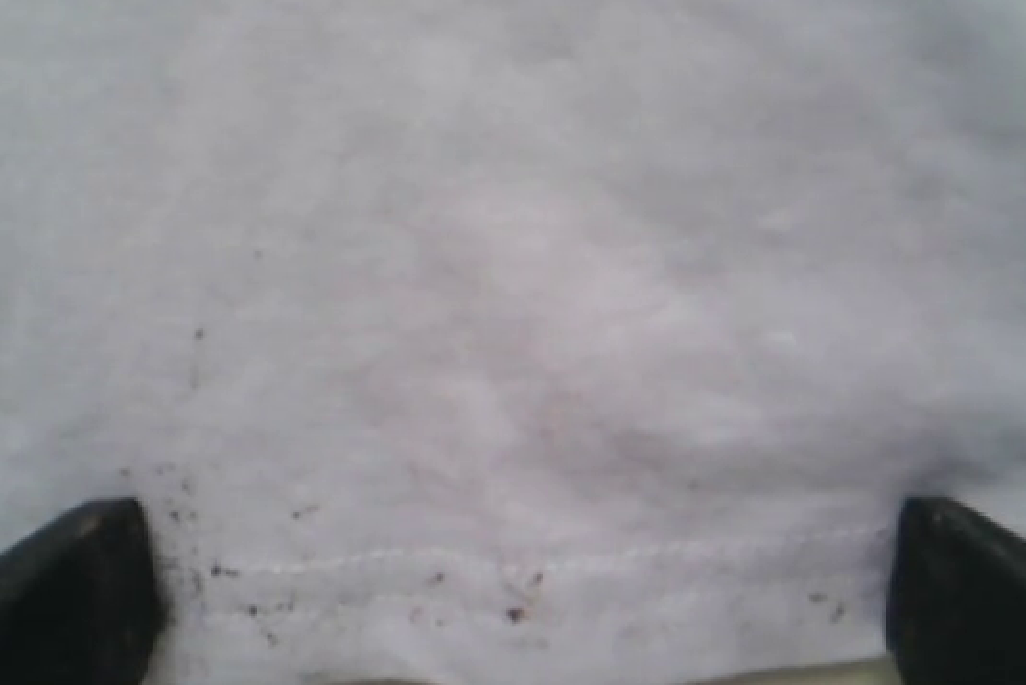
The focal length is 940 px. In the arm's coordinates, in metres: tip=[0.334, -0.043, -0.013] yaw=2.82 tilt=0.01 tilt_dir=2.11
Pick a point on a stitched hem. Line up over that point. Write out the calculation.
Stitched hem: pixel (518, 570)
Where the gripper would land: (526, 554)
Gap right in the picture ≈ -0.001 m
Gap up in the picture ≈ -0.003 m
Picture right, in the arm's axes = (cos(yaw), sin(yaw)) = (cos(2.82), sin(2.82)) = (-0.949, 0.316)
Picture up, in the arm's axes = (-sin(yaw), cos(yaw)) = (-0.316, -0.949)
Move = gap right × picture right + gap up × picture up = -0.001 × (-0.949, 0.316) + (-0.003) × (-0.316, -0.949) = (0.002, 0.003) m
New position = tip + move = (0.334, -0.043) + (0.002, 0.003) = (0.336, -0.040) m
Distance to move = √(0.002² + 0.003²) = 0.004 m
Lined up already (within 0.02 m)? 0.004 < 0.02, so yes
